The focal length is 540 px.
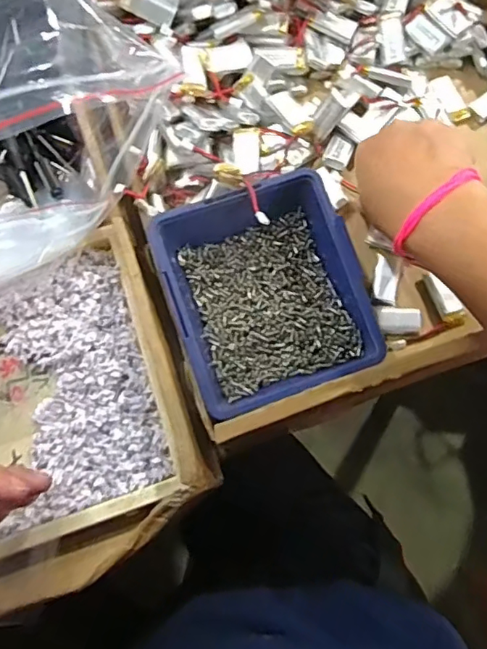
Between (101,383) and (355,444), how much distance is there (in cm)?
81.8

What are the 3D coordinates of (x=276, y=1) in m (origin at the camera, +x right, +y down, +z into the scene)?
(0.027, -0.269, 0.436)

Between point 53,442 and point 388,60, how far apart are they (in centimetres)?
39.8

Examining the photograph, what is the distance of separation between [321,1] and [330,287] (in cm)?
25.6

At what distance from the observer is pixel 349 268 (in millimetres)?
361

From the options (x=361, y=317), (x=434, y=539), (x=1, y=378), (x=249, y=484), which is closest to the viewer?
(x=361, y=317)

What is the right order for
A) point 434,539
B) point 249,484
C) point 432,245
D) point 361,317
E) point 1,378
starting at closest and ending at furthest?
1. point 432,245
2. point 361,317
3. point 1,378
4. point 249,484
5. point 434,539

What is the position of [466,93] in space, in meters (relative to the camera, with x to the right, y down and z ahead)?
(0.193, -0.200, 0.450)

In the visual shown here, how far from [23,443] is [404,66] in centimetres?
42.3

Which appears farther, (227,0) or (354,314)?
(227,0)

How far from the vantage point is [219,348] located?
1.222 feet

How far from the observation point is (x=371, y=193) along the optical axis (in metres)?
0.33

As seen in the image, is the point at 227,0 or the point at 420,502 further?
the point at 420,502

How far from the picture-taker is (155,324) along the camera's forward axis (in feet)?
1.16

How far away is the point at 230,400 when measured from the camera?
36.0cm

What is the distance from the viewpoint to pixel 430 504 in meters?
1.06

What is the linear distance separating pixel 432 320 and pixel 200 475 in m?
0.20

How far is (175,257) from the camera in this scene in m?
0.38

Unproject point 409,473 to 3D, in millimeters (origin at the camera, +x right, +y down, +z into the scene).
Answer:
(331, 295, 1083)

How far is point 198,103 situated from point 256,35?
0.259ft

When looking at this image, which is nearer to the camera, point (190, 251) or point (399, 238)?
point (399, 238)

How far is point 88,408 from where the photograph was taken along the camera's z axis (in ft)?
1.25

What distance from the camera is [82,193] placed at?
1.348 ft
